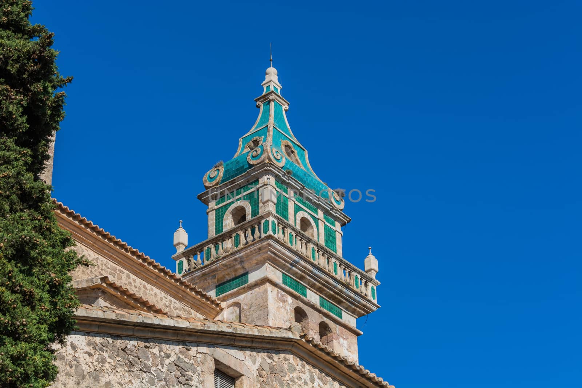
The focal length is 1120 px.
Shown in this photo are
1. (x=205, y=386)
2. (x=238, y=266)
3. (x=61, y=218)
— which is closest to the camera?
(x=205, y=386)

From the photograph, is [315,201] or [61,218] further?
[315,201]

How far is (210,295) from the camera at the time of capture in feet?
89.4

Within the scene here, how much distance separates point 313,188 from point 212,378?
17743 millimetres

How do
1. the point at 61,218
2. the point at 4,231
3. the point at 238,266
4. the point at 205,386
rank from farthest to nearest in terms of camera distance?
the point at 238,266 → the point at 61,218 → the point at 205,386 → the point at 4,231

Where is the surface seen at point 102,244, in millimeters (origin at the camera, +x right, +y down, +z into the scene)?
(-3841, 1024, 22922)

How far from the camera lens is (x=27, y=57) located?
14062mm

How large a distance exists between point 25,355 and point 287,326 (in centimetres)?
1613

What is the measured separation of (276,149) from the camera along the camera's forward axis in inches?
1265

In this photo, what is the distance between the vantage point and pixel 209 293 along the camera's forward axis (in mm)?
29562

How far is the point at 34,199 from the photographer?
523 inches

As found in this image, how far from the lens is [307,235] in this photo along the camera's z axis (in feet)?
100

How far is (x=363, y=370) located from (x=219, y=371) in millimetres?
3325

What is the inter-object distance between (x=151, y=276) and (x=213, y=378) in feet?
29.1

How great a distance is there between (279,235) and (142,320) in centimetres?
1491

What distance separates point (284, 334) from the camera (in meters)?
16.7

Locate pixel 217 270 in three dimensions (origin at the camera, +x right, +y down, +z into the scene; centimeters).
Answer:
(-193, 202, 2961)

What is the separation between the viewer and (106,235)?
22.8 meters

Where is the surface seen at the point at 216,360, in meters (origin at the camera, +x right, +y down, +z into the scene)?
(-1.03, 2.33, 15.69)

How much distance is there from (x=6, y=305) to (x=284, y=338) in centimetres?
560

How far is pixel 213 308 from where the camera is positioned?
26078 mm
